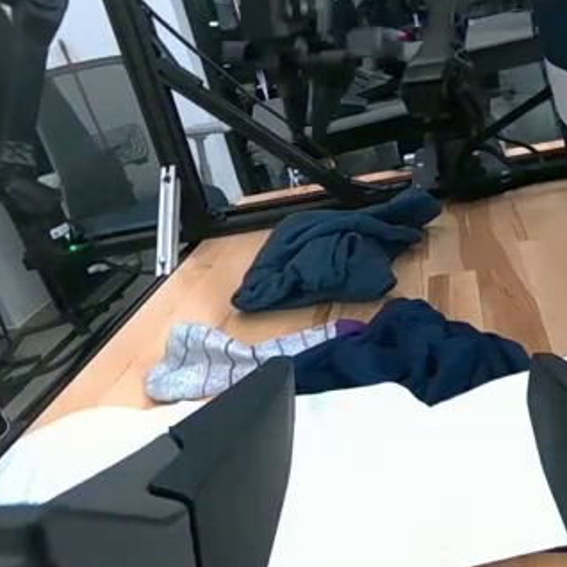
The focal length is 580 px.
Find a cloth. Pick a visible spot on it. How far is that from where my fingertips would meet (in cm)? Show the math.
Where the fingertips would meet: pixel (418, 377), depth ≈ 10.9 cm
Cloth: pixel (325, 257), depth ≈ 56.0 cm
Forward = object depth - fingertip depth = 56.0 - 10.9 = 45.1 cm
Right of the fingertips ≈ -4.6 cm
Down from the fingertips ≈ -3.9 cm
Straight-line distance = sqrt(forward^2 + right^2 + down^2) = sqrt(45.1^2 + (-4.6)^2 + (-3.9)^2) = 45.5 cm
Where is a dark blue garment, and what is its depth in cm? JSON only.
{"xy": [419, 350], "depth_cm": 32.9}
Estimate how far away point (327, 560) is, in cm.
26.9
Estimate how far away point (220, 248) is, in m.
0.755
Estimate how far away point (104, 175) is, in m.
2.524
